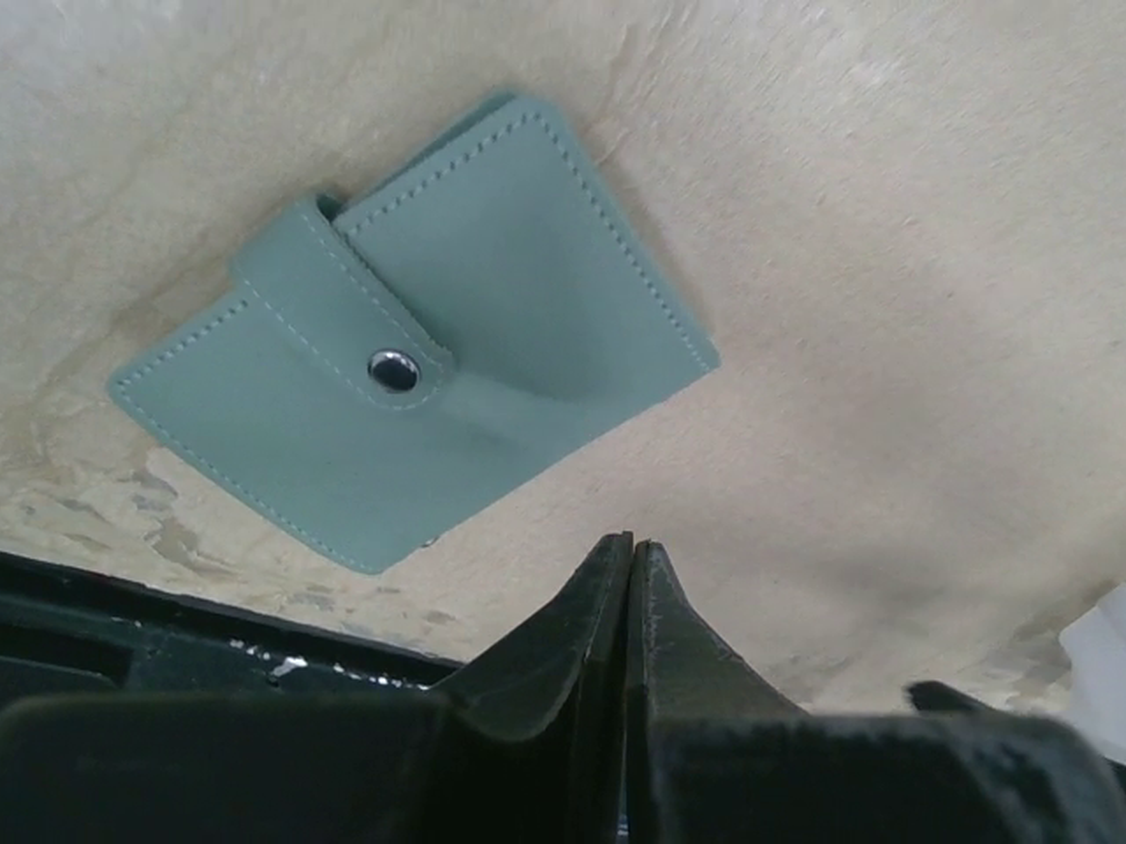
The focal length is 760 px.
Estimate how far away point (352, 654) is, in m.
0.235
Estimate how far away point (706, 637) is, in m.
0.093
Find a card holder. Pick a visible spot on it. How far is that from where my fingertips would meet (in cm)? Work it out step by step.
Where the fingertips would meet: pixel (632, 553), depth ≈ 14.8 cm
Card holder: pixel (451, 324), depth ≈ 15.2 cm
Ahead = object depth - fingertip depth = 15.2 - 14.8 = 0.4 cm
Right of the fingertips ≈ -3.7 cm
Down from the fingertips ≈ -4.5 cm
Distance = sqrt(ahead^2 + right^2 + down^2) = sqrt(0.4^2 + (-3.7)^2 + (-4.5)^2) = 5.8 cm
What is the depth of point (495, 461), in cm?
17.5
